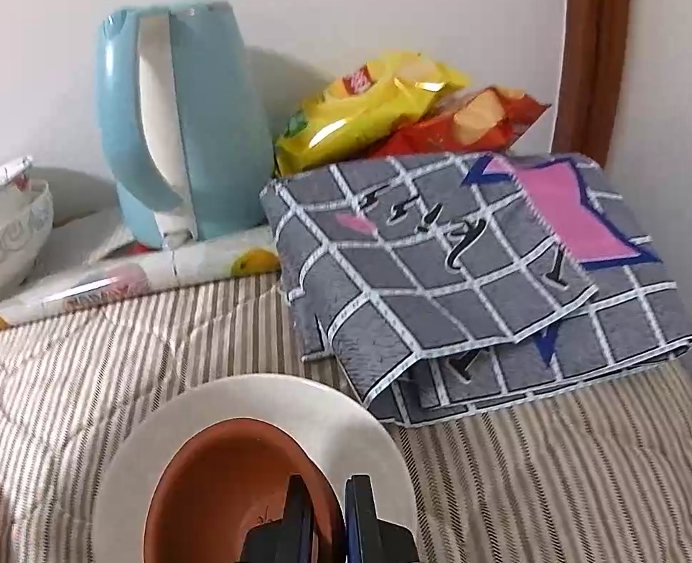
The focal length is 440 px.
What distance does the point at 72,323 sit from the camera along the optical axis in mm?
307

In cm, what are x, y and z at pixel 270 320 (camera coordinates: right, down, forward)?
(-5.1, 2.6, 29.3)

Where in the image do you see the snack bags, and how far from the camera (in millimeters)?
[378, 101], 359 millimeters

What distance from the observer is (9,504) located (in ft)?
0.606

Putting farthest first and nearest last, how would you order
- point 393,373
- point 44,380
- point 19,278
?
1. point 19,278
2. point 44,380
3. point 393,373

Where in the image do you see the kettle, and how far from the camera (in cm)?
[180, 116], 29.4 cm

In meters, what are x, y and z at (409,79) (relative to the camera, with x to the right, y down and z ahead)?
(0.054, -0.177, 0.351)

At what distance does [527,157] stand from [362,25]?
226 millimetres

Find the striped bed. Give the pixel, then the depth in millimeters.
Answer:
(571,519), 175 millimeters

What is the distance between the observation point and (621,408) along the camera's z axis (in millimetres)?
226

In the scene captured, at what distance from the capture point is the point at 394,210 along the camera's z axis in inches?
11.21

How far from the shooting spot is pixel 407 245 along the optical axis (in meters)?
0.271

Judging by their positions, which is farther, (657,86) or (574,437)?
(657,86)

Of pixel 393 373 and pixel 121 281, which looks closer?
pixel 393 373

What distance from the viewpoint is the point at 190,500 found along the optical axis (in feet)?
0.369

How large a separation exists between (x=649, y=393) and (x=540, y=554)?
139 mm

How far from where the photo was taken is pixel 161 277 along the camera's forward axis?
30.9cm

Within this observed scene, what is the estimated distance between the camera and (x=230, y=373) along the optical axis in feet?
0.850

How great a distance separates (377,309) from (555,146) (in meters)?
0.443

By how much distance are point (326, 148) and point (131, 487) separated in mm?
303
